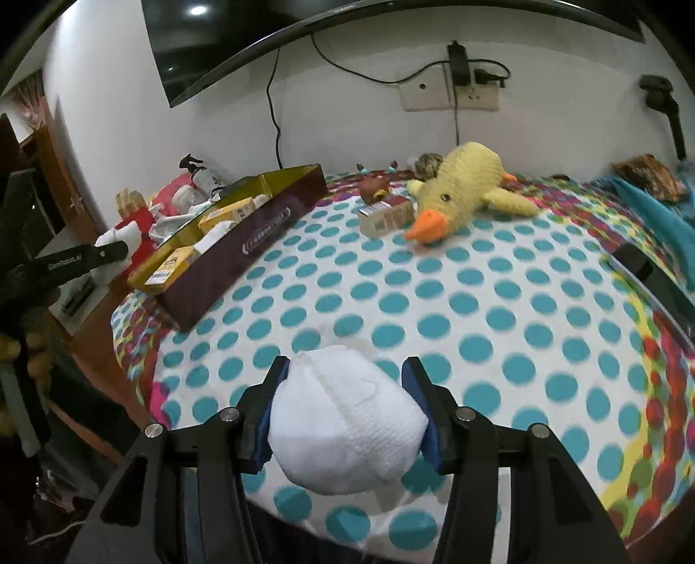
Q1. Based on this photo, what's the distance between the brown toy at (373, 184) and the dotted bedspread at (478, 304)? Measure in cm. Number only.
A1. 22.6

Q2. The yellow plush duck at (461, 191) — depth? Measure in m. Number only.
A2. 0.239

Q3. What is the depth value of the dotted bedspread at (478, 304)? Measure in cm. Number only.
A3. 19.2

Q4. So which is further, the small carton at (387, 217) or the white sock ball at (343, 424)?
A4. small carton

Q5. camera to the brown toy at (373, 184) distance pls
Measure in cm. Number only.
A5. 34.0

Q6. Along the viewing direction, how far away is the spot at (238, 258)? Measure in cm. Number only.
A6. 29.8

